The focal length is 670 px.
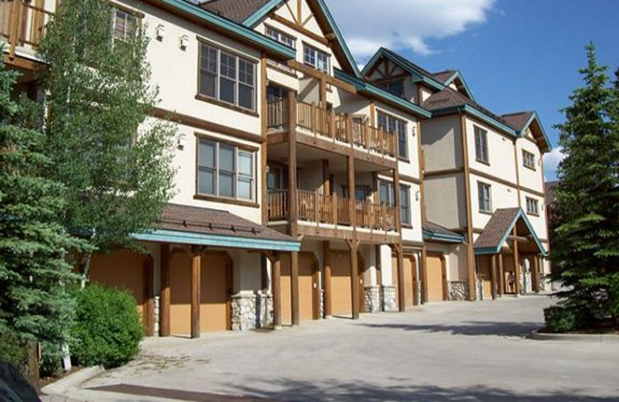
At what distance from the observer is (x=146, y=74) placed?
14.1 m

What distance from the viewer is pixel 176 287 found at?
63.0 ft

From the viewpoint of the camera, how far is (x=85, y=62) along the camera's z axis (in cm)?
1298

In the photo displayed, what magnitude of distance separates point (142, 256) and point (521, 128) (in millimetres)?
31619

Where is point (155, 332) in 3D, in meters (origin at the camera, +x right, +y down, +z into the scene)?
(-4.17, 3.57, 18.12)

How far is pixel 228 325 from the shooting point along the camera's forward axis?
20922 millimetres

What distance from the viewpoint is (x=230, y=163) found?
21.4m

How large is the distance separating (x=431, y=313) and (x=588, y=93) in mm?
12387

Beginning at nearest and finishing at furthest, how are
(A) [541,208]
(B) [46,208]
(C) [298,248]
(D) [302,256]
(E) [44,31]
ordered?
(B) [46,208] < (E) [44,31] < (C) [298,248] < (D) [302,256] < (A) [541,208]

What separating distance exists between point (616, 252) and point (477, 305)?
592 inches

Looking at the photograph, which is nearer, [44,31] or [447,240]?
[44,31]

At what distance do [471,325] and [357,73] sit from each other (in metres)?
13.1

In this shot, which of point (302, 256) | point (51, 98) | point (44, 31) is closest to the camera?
point (51, 98)

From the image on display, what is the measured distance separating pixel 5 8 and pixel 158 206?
19.7ft

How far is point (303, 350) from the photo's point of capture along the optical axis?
15.2m

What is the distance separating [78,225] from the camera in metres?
12.4

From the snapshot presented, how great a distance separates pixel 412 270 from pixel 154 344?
61.2 ft

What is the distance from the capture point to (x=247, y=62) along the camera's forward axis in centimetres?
2238

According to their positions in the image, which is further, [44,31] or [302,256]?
[302,256]

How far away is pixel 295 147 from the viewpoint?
23.2 m

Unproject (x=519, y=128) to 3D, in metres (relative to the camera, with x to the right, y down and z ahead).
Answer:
(13.58, -4.68, 43.34)

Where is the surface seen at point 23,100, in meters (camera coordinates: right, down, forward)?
(-5.18, -1.83, 12.15)

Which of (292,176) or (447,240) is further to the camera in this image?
(447,240)
